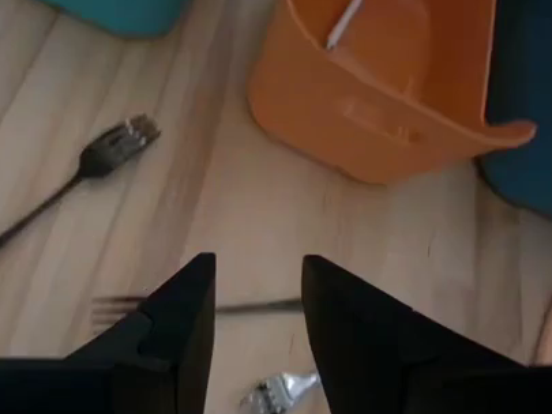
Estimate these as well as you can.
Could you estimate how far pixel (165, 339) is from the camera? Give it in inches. 2.5 inches
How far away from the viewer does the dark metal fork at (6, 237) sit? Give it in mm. 254 millimetres
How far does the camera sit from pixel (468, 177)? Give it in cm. 43.0 centimetres
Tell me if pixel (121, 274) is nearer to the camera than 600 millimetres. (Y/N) Y
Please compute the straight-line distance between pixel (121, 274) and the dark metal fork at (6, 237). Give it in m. 0.074 metres
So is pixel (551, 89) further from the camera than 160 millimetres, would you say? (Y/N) Y
